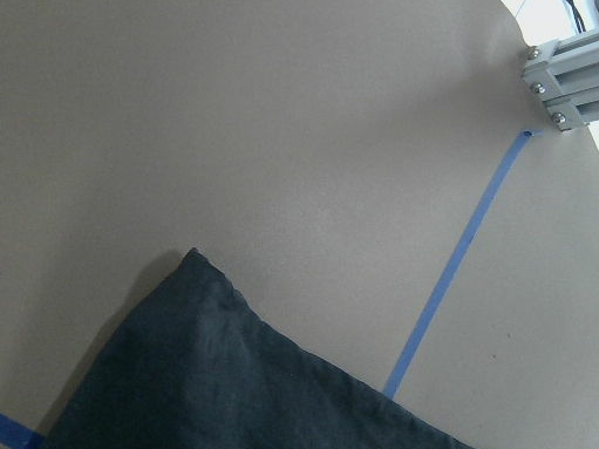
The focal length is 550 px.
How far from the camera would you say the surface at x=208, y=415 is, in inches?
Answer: 10.2 inches
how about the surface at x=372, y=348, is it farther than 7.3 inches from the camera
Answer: Yes
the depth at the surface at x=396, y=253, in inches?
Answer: 13.7 inches
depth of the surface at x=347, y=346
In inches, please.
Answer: 12.7 inches
